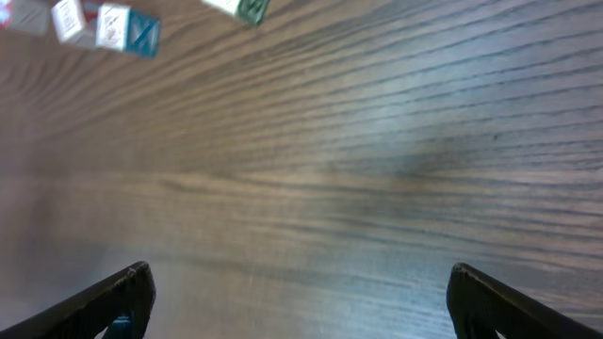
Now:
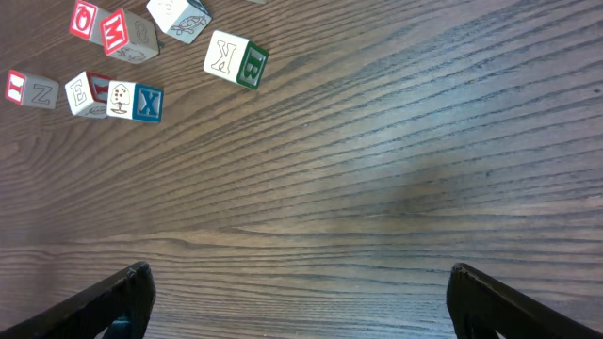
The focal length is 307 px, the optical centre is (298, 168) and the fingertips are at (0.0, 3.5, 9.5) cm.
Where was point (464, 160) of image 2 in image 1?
[472, 120]
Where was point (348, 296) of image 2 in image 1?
[336, 249]
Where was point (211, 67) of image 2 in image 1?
out of view
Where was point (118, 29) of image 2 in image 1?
out of view
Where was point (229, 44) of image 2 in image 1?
out of view
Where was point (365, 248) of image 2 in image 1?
[357, 203]
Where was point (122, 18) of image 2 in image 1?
out of view
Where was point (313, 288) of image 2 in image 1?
[301, 239]
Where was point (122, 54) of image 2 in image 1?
out of view
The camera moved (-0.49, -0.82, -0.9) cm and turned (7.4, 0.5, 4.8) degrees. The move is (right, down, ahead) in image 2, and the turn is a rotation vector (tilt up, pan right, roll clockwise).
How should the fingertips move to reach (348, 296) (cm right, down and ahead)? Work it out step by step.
Match in image 1: (336, 249)
Lens distortion: small
Without the rotation = (336, 249) rotated by (-7.4, -0.5, -4.8) degrees = (344, 289)
Parallax in y = 289 - 296 = -7 px, too small to triangulate
Depth by eye ≈ 21.3 cm
Right of the camera = (x - centre x) × depth / focal length = (348 - 298) × 21.3 / 307 = 3.5 cm
Down from the camera = (y - centre y) × depth / focal length = (296 - 168) × 21.3 / 307 = 8.9 cm
Offset = (right, down, depth) - fingertips = (3.5, 8.9, 21.3) - (0.0, 3.5, 9.5) = (3.5, 5.4, 11.8) cm
Between the fingers? no
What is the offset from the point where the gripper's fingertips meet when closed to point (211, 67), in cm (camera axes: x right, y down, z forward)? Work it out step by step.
Match in image 1: out of view, so can't triangulate
Depth by eye ≈ 21.4 cm
Right of the camera = (x - centre x) × depth / focal length = (211 - 298) × 21.4 / 307 = -6.1 cm
Down from the camera = (y - centre y) × depth / focal length = (67 - 168) × 21.4 / 307 = -7.0 cm
Offset = (right, down, depth) - fingertips = (-6.1, -7.0, 21.4) - (0.0, 3.5, 9.5) = (-6.1, -10.5, 11.9) cm
Between the fingers? no
